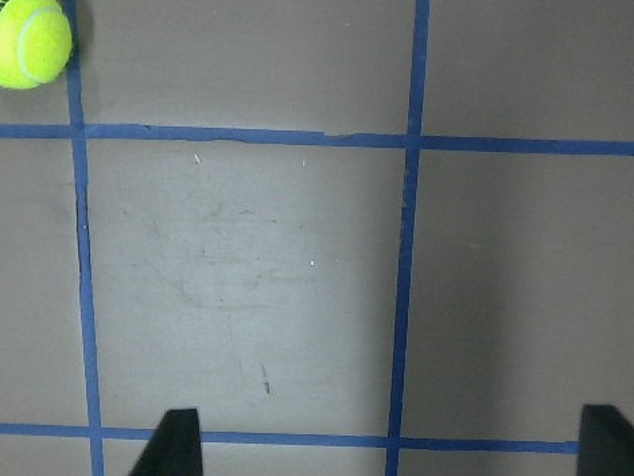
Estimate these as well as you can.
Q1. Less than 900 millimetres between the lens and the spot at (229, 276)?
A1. Yes.

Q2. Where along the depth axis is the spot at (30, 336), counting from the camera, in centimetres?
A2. The spot at (30, 336) lies at roughly 48.9 centimetres from the camera.

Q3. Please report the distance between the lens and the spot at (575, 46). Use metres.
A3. Relative to the camera, the spot at (575, 46) sits at a depth of 0.430 metres.

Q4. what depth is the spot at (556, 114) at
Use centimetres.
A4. From where the picture was taken, the spot at (556, 114) is about 43.9 centimetres away.

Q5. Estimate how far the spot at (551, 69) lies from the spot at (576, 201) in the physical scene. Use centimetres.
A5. Straight-line distance, the spot at (576, 201) to the spot at (551, 69): 9.5 centimetres.

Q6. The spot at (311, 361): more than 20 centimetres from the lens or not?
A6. Yes.

